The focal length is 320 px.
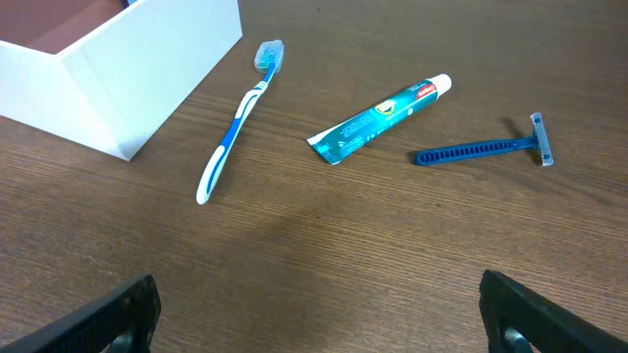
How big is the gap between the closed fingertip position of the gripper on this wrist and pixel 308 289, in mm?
107

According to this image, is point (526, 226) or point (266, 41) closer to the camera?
point (526, 226)

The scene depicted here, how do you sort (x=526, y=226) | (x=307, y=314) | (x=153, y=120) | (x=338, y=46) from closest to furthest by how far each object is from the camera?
1. (x=307, y=314)
2. (x=526, y=226)
3. (x=153, y=120)
4. (x=338, y=46)

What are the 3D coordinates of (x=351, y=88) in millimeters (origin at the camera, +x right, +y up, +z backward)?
(39, 83, -306)

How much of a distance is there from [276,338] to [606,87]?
393 millimetres

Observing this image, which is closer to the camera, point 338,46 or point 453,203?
point 453,203

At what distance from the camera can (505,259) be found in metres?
0.211

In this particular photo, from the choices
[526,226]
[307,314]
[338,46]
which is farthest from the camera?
[338,46]

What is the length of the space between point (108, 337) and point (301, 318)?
0.423 ft

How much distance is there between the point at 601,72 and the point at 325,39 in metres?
0.296

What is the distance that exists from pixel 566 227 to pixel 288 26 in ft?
1.069

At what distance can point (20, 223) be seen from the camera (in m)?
0.215

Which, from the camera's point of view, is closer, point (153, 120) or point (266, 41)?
point (153, 120)

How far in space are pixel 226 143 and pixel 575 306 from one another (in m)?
0.257

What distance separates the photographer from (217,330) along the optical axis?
0.181 metres

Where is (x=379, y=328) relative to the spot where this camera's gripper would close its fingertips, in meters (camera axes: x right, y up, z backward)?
(0.040, -0.055, -0.089)

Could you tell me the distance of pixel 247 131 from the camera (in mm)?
270

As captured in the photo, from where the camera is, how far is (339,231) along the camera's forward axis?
219 mm

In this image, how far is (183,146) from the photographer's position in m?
0.258

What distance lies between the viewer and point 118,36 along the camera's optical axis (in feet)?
0.650

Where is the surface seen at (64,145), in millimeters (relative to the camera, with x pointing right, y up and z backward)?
(-199, 24, -255)

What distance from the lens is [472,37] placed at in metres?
0.365

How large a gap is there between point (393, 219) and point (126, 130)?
20.5cm

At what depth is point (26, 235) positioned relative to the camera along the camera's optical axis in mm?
210

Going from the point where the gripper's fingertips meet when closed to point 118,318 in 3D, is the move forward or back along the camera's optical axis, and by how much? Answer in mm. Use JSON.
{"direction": "back", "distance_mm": 18}

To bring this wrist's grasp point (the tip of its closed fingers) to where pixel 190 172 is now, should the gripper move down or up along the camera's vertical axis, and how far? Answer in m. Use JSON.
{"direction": "up", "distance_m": 0.037}

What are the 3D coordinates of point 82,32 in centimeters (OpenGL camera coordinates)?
(-24.8, 15.5, -34.2)
